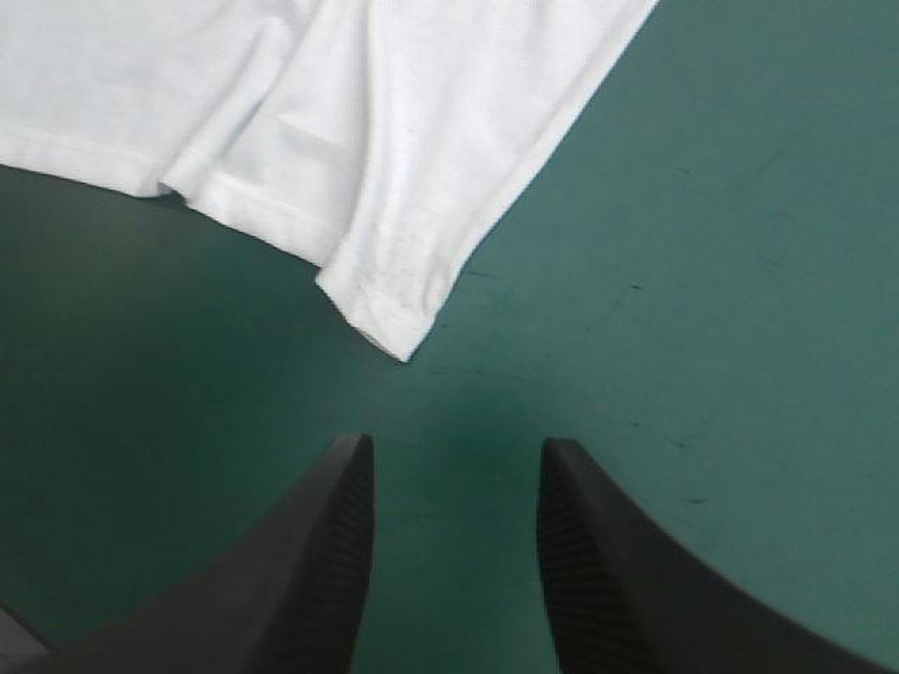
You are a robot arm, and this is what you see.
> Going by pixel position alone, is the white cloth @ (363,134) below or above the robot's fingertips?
The white cloth @ (363,134) appears above the robot's fingertips in the picture.
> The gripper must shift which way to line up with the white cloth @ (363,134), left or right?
Easy: left.
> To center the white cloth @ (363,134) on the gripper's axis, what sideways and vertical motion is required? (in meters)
Go 0.041 m to the left and 0.034 m up.
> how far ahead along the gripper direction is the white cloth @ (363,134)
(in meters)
0.220 m more.
